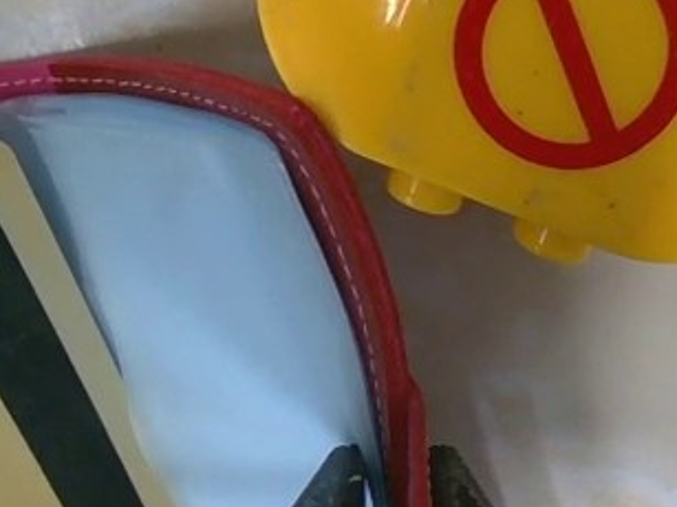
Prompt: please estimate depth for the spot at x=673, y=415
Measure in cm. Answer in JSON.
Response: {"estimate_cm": 14.3}

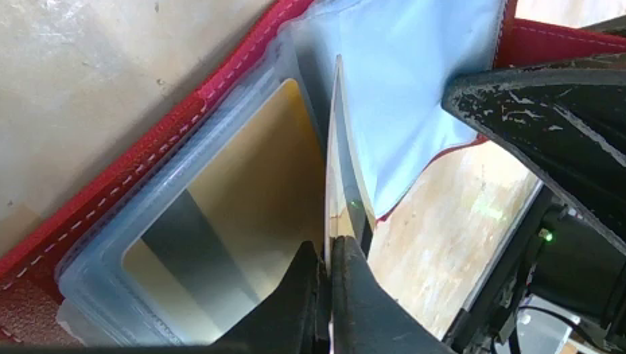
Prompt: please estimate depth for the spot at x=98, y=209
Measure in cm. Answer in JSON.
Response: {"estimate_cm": 11.2}

